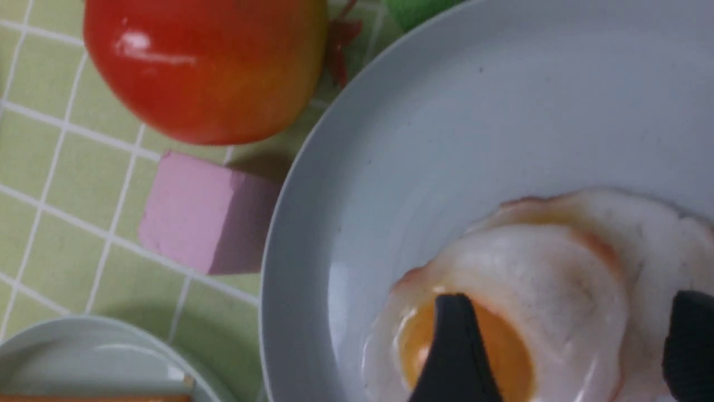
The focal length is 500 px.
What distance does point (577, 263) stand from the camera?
145mm

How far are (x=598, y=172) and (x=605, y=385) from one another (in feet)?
0.209

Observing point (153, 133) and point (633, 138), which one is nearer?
point (633, 138)

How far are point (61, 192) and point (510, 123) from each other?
213mm

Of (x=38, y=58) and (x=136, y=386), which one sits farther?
(x=38, y=58)

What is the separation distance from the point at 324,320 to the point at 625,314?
0.099m

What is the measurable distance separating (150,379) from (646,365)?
18.6cm

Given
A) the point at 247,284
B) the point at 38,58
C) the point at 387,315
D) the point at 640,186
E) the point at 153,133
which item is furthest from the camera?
the point at 38,58

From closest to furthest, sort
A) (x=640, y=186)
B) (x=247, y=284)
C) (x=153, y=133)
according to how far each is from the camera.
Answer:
(x=640, y=186) → (x=247, y=284) → (x=153, y=133)

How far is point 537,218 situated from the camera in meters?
0.159

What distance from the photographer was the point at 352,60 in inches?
7.64

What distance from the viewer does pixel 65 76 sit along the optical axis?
254mm

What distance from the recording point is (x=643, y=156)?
0.510 feet

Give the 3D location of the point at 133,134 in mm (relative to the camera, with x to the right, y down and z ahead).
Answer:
(-108, -35, 235)

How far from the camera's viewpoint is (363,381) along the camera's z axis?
18.1 centimetres

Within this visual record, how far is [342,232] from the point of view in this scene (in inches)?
7.41

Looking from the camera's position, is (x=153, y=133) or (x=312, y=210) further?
(x=153, y=133)

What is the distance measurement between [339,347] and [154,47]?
116mm

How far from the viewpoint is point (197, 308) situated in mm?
213

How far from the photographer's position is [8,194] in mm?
261

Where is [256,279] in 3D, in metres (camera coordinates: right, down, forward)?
(-0.045, 0.028, 0.205)

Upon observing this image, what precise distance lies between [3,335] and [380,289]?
20.2 centimetres

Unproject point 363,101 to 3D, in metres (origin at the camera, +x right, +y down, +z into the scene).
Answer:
(-0.001, -0.039, 0.180)
